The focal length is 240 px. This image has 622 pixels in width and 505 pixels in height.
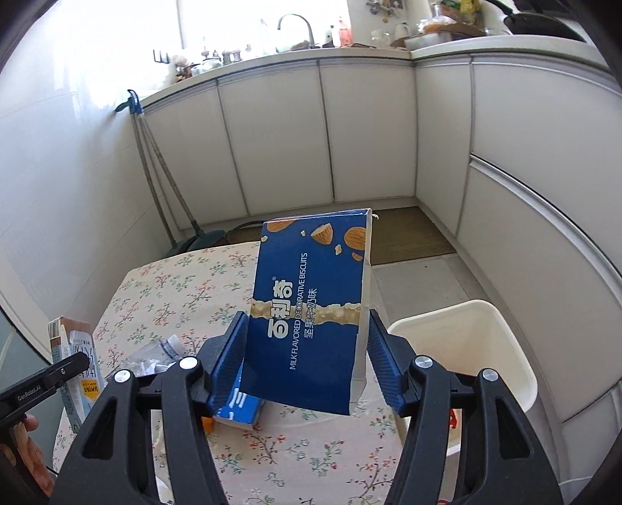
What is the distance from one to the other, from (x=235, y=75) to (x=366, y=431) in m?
1.107

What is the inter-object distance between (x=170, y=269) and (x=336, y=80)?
886mm

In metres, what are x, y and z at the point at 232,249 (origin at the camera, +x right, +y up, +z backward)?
(-0.177, 0.018, -0.559)

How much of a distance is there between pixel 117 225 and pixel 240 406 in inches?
32.21

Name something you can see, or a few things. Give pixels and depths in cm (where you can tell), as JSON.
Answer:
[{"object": "drink carton", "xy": [86, 377]}, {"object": "white bin", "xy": [467, 342], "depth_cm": 38.2}]

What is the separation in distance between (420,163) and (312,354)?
1096mm

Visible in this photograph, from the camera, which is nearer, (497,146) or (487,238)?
(497,146)

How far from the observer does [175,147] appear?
0.870m

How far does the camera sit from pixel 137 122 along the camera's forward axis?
0.704 metres

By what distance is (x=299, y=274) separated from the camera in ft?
0.358

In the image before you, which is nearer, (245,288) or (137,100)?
(245,288)

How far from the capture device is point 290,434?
0.791 feet

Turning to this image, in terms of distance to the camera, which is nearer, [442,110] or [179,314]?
[179,314]

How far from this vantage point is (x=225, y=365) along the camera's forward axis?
8.0 centimetres

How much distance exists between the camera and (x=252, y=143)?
0.901m

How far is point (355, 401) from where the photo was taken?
8.6 cm

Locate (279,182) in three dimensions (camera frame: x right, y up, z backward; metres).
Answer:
(-0.119, 0.329, -1.022)

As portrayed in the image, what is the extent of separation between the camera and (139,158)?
790 mm
